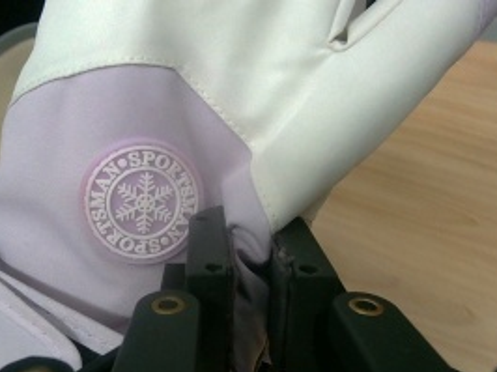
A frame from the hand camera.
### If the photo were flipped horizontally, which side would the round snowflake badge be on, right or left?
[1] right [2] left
1

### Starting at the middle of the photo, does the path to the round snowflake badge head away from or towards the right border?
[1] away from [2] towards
1

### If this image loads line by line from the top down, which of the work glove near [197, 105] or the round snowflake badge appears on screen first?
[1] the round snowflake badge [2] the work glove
2

